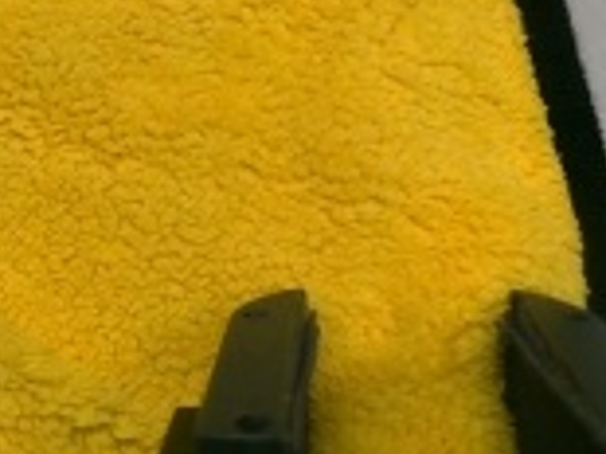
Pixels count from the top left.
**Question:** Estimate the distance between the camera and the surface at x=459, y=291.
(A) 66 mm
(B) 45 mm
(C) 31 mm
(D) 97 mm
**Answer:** (D) 97 mm

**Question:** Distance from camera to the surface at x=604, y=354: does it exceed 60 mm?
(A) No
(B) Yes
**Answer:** (B) Yes

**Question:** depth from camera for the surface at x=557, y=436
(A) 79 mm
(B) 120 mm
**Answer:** (A) 79 mm

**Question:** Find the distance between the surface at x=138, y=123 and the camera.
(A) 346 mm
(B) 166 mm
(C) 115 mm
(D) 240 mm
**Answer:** (C) 115 mm

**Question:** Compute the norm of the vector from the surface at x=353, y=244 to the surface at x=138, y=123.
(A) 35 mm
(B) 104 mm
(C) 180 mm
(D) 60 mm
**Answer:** (A) 35 mm

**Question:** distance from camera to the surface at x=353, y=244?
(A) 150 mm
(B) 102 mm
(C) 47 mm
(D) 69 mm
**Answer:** (B) 102 mm

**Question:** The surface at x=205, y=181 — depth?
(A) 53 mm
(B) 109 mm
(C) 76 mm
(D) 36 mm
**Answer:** (B) 109 mm

